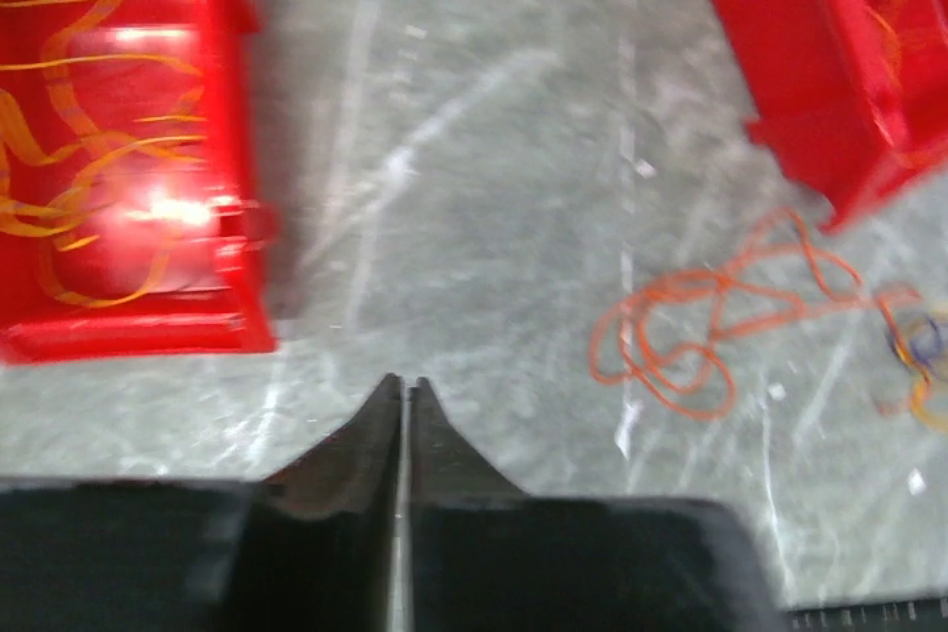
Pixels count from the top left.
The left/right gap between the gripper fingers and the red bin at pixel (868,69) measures 16.2 cm to the right.
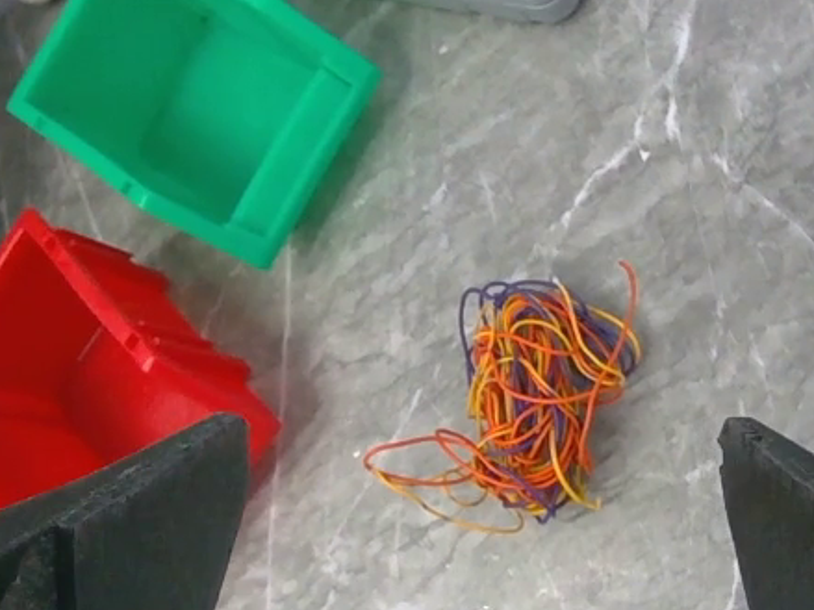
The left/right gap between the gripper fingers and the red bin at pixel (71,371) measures 26.2 cm to the left.
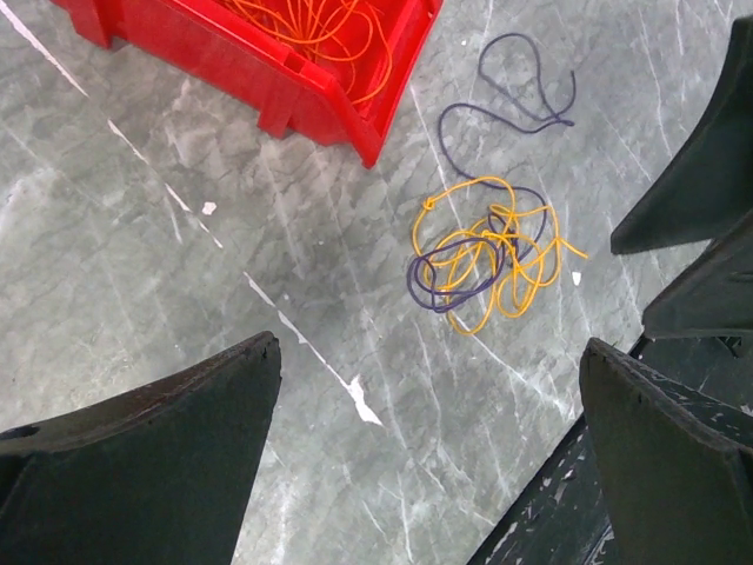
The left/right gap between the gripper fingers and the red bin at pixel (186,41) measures 12.0 cm to the left.
